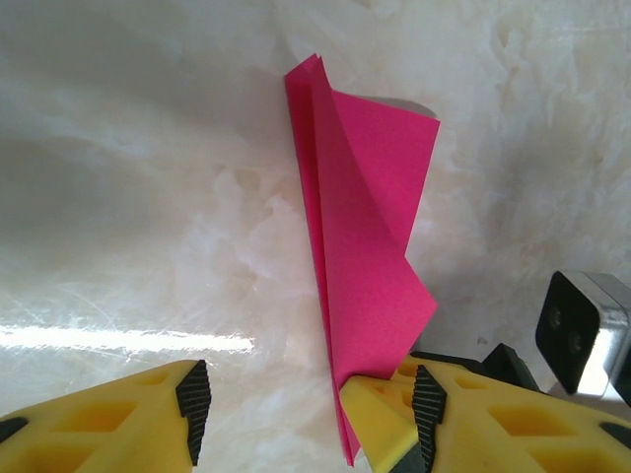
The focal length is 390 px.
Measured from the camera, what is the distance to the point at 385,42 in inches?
5.83

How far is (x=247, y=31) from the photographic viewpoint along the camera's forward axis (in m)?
0.12

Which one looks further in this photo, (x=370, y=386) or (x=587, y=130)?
(x=587, y=130)

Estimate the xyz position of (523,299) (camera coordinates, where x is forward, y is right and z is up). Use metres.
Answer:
(0.279, 0.155, -0.043)

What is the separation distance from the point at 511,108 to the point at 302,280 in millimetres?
145

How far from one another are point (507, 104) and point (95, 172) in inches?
7.63

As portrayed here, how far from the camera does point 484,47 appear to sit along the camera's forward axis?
6.99 inches

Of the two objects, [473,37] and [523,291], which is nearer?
[473,37]

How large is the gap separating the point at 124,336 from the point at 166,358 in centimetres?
1.8

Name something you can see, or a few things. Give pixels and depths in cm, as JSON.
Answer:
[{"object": "folded magenta-pink paper wedge", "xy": [370, 227], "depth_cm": 13.9}]

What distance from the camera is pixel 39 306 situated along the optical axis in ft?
0.37

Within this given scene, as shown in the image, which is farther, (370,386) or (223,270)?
(370,386)

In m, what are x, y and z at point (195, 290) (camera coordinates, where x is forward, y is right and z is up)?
(0.138, -0.040, -0.018)

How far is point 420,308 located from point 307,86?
92mm

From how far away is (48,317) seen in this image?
11.5 cm

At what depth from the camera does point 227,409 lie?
0.534 ft

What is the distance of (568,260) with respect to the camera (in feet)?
0.99

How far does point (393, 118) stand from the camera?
0.16 meters
